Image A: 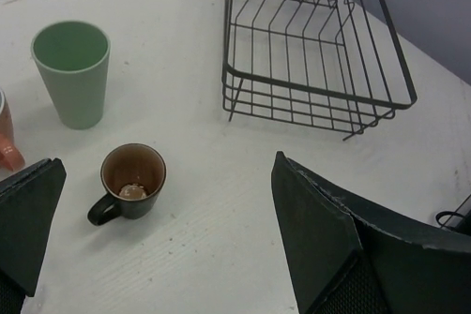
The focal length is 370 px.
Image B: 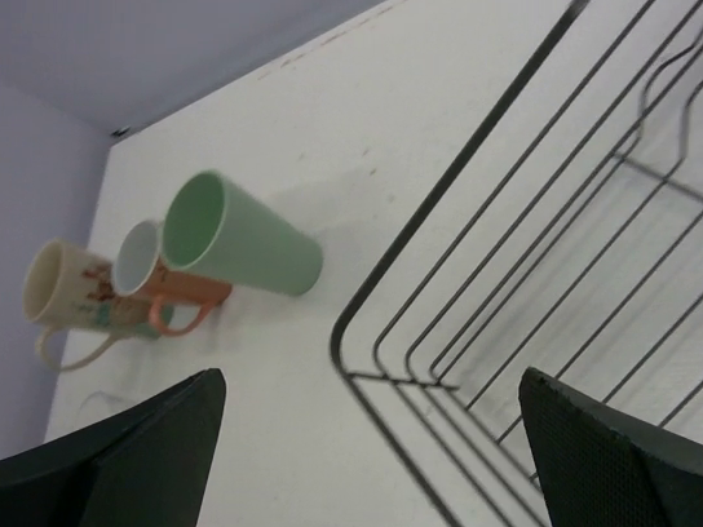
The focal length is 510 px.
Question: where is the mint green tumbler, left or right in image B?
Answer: Left

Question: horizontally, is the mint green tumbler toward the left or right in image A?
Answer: Left

